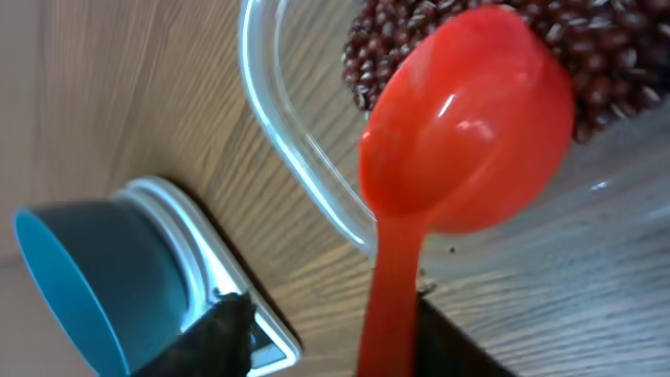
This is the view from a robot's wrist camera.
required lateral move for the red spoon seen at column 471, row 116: Right.
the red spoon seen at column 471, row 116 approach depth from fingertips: 18 millimetres.
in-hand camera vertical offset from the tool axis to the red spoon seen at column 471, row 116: 51 millimetres up.
